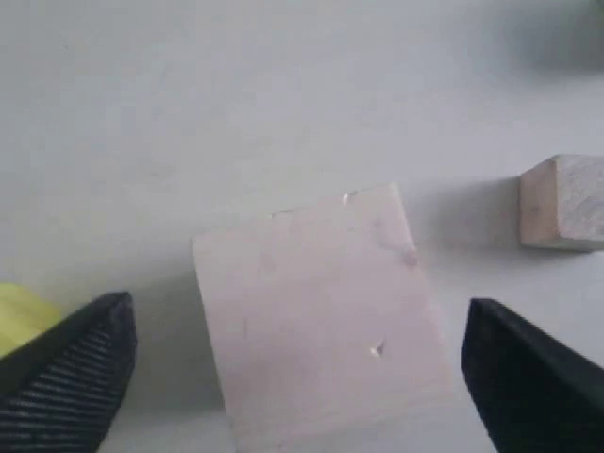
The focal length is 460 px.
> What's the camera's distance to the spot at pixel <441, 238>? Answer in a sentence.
The z-distance from the camera to the spot at pixel <441, 238> is 24.3 cm.
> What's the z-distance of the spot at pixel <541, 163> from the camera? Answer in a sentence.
The range from the camera to the spot at pixel <541, 163> is 22.2 cm.
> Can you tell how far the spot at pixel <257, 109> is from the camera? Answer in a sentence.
The z-distance from the camera to the spot at pixel <257, 109> is 26.0 cm.
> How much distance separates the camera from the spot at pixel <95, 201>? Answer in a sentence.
Looking through the camera, the spot at pixel <95, 201> is about 25.7 cm away.
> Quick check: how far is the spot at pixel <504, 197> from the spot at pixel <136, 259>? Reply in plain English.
Straight-line distance, the spot at pixel <504, 197> to the spot at pixel <136, 259>: 19.7 cm.
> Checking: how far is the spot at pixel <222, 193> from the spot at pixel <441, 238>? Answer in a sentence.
The real-world distance between the spot at pixel <222, 193> and the spot at pixel <441, 238> is approximately 11.9 cm.
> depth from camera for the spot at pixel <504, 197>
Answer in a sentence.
The estimated depth of the spot at pixel <504, 197> from the camera is 24.5 cm.
